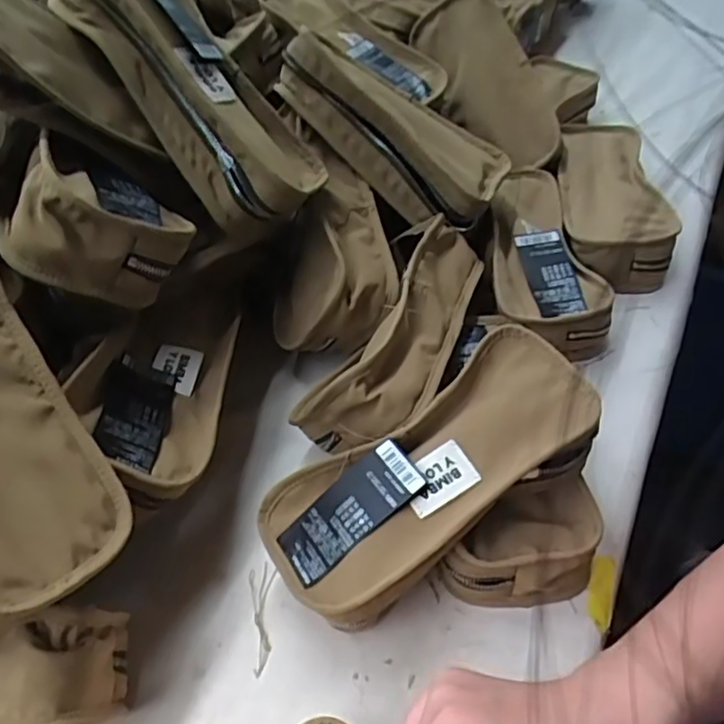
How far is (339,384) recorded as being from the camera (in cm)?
36.8

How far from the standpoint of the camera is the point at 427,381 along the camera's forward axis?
0.388 meters

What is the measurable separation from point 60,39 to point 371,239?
0.226 metres

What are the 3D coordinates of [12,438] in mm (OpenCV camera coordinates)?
(-155, 34, 289)

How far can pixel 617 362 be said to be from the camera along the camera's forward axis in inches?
18.98

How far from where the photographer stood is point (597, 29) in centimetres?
81.3

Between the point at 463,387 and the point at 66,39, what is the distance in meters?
0.309

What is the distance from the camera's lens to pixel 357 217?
1.543 feet

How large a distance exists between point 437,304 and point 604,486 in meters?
0.160

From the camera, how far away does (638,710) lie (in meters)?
0.270

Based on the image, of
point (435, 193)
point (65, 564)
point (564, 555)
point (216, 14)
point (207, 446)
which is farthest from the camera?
point (216, 14)

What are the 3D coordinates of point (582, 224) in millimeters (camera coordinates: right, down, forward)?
(173, -108, 512)

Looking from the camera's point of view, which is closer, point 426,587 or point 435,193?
point 426,587

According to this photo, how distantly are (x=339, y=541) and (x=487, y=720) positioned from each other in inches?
4.59

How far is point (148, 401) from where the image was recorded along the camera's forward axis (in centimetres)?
37.8

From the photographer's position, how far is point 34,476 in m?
0.286

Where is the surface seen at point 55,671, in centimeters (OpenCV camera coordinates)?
(-13.0, 13.1, 27.6)

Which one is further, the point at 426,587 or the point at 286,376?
the point at 286,376

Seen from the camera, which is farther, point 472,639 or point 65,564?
point 472,639

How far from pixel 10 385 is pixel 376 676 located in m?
0.236

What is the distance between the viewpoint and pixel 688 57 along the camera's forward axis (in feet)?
2.547

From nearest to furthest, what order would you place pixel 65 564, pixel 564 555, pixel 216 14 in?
pixel 65 564, pixel 564 555, pixel 216 14

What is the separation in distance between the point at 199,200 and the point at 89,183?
3.01 inches
